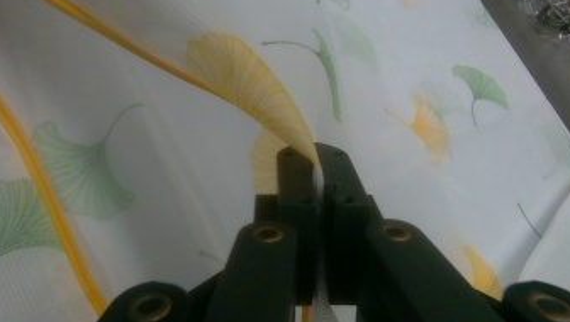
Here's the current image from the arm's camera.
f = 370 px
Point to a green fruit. No green fruit in view, so I can't say.
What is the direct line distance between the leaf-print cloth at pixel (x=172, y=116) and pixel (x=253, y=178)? about 53 millimeters
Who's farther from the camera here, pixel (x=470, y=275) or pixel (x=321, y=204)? pixel (x=470, y=275)
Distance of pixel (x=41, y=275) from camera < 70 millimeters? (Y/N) N
